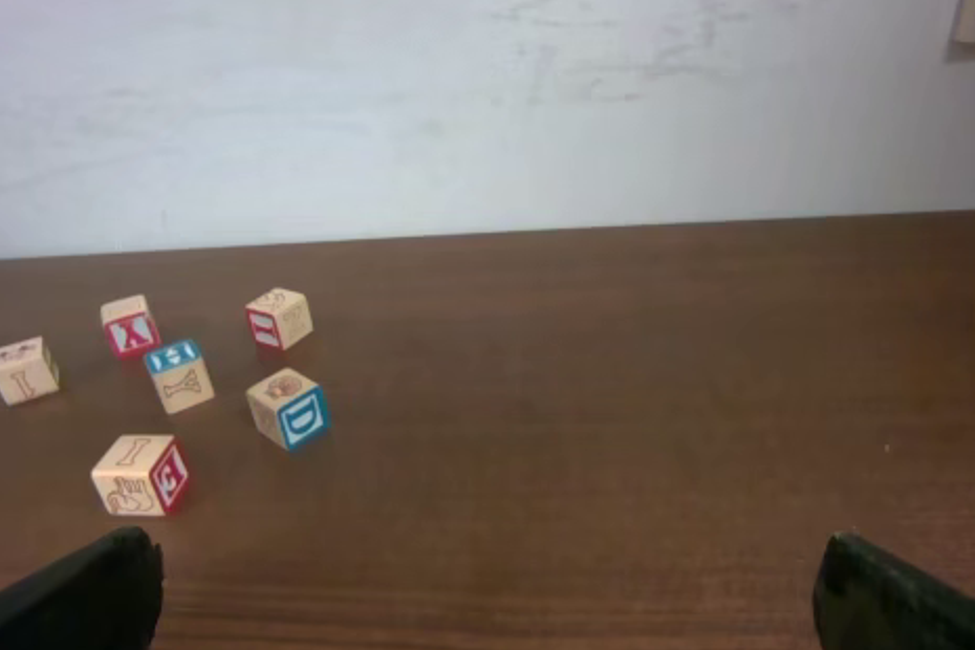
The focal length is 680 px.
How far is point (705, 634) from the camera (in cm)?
26.9
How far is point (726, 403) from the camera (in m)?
0.40
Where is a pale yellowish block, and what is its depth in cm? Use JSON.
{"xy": [22, 367], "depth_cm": 43.9}
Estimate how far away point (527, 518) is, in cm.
32.9
